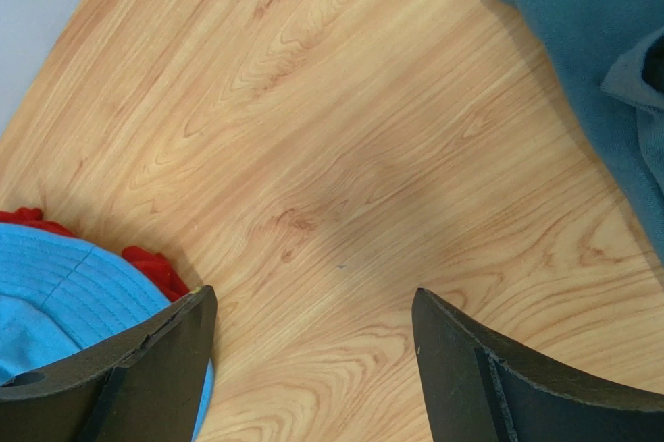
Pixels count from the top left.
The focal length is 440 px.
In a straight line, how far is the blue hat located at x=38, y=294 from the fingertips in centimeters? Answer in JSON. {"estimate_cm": 19.7}
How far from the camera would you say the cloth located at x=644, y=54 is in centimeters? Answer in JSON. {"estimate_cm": 15.1}
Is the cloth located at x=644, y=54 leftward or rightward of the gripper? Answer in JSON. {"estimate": "right"}
